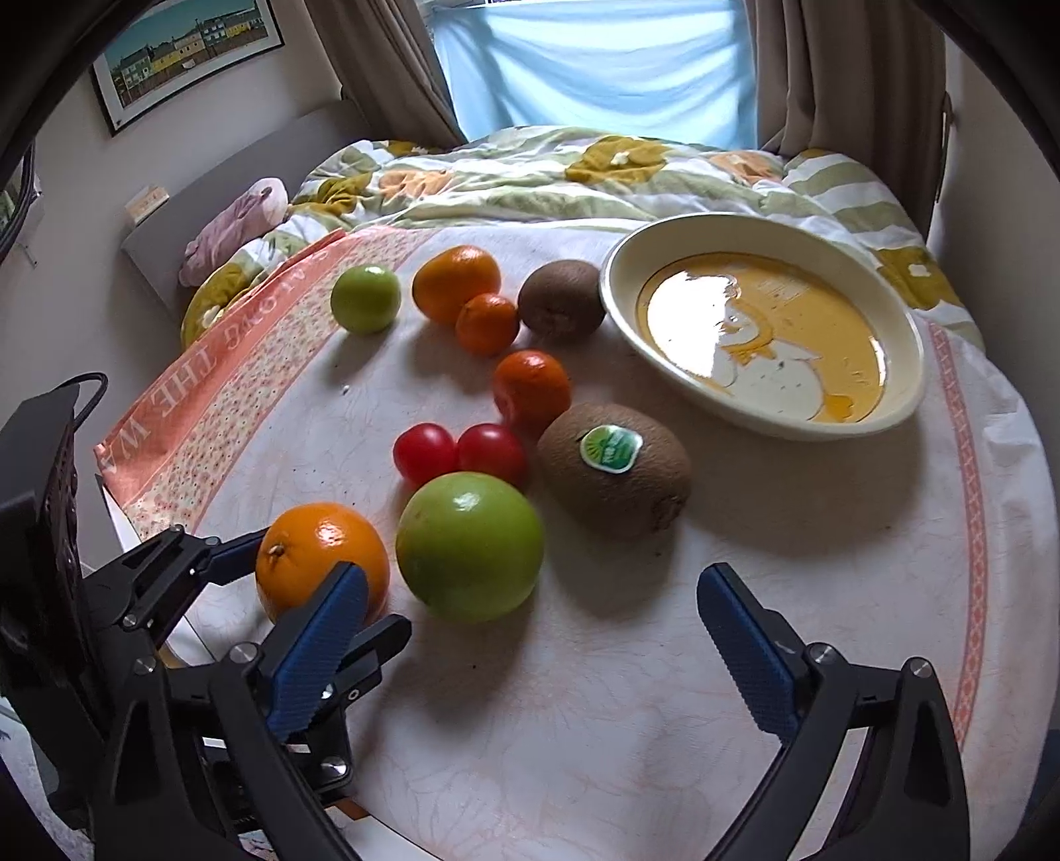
**In the camera's frame, what displacement brings the bowl located at (649, 249) to where the green apple located at (469, 545) is? Give left/right, up/down and forward/back. Report lengths in mm. A rough figure will do.**
left 97 millimetres, down 162 millimetres, back 112 millimetres

**Is the green apple too wide to fit between gripper fingers opened all the way to 20 millimetres?**
yes

